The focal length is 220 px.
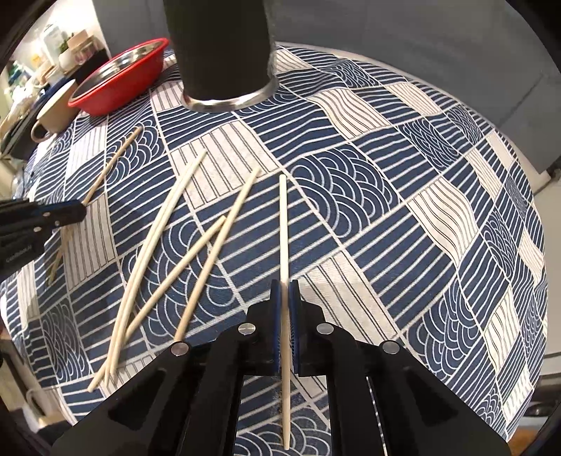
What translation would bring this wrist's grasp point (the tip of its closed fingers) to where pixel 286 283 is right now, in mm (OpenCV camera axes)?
(3, -6, 1)

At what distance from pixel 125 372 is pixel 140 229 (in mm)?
110

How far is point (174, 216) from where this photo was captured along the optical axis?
146 millimetres

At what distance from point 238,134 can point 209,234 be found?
9.7cm

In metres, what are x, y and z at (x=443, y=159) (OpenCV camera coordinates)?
(0.186, -0.085, 0.183)

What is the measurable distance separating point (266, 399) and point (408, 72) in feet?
1.556

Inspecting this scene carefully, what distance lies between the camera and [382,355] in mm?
60

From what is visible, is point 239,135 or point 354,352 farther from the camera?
point 239,135

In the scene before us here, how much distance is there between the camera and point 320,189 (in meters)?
0.157

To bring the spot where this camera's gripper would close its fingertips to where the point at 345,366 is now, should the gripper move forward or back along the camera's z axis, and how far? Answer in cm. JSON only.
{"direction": "back", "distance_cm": 7.3}

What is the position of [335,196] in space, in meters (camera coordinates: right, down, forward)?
(0.041, -0.028, 0.156)

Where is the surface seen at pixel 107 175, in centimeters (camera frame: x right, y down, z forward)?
(-17.5, -5.9, 16.1)

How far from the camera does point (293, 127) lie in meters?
0.182

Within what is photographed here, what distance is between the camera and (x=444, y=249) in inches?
5.55

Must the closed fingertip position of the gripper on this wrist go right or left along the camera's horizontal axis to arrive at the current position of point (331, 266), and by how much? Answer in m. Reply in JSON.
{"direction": "right", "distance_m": 0.032}

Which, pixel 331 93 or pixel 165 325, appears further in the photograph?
pixel 331 93

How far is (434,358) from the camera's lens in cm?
10.9

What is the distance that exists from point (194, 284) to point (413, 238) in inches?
6.38

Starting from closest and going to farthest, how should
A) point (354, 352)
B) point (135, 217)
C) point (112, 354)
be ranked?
point (354, 352)
point (112, 354)
point (135, 217)

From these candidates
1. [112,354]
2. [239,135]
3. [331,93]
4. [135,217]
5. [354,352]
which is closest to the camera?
[354,352]

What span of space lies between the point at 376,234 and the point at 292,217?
0.204 feet

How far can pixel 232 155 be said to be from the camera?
0.550ft

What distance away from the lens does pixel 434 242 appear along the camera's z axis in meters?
0.144

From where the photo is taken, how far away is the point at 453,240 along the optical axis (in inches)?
5.69

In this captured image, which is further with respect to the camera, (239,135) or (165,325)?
(239,135)

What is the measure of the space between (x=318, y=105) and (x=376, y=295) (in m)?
0.190

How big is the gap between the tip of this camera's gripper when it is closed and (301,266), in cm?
2.1
